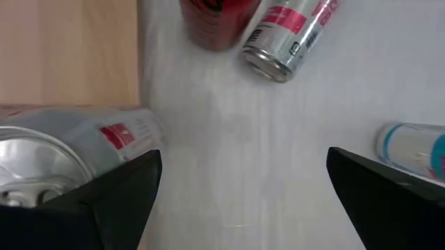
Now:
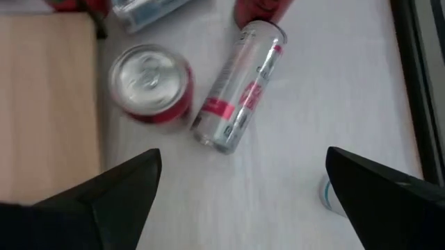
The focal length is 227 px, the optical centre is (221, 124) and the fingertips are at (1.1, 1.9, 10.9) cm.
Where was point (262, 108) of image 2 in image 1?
[327, 35]
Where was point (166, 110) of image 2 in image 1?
out of view
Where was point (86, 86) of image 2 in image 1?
out of view
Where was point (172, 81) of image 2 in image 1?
out of view
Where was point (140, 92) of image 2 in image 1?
out of view
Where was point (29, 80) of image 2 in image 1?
out of view
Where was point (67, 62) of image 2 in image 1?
out of view
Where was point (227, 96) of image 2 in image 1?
[297, 4]
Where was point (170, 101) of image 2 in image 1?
out of view
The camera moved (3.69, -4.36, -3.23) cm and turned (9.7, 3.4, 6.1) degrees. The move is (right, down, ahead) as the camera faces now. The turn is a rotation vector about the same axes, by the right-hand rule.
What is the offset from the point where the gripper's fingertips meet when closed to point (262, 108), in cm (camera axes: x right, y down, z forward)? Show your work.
Same point in image 1: (327, 35)
Lens distortion: small
Corrected for the turn = (327, 35) rotated by (-9.7, -3.4, -6.1) degrees = (299, 69)
Disparity in y = 69 - 108 = -39 px
Pixels from centre = 69 - 124 = -55 px
Depth = (focal length * move down - pixels from centre * move ahead) / disparity = (227 * (-4.36) - (-55) * (-3.23)) / (-39) = (-989.72 - 177.65) / (-39) = -1167.37 / (-39) = 29.9 cm
Right of the camera = (x - centre x) * depth / focal length = (262 - 221) * 29.9 / 227 = 5.4 cm
Down from the camera = (y - centre y) * depth / focal length = (108 - 124) * 29.9 / 227 = -2.1 cm
Offset = (right, down, depth) - fingertips = (5.4, -2.1, 29.9) - (1.1, 1.9, 10.9) = (4.3, -4.0, 19.0) cm
Would closing now pinch that exact spot? no
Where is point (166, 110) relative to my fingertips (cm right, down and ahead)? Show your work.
Same point in image 1: out of view, so can't triangulate
Depth ~ 16.5 cm
Right of the camera = (x - centre x) * depth / focal length = (166 - 221) * 16.5 / 227 = -4.0 cm
Down from the camera = (y - centre y) * depth / focal length = (110 - 124) * 16.5 / 227 = -1.0 cm
Offset = (right, down, depth) - fingertips = (-4.0, -1.0, 16.5) - (1.1, 1.9, 10.9) = (-5.1, -2.9, 5.6) cm
Would closing now pinch that exact spot? no
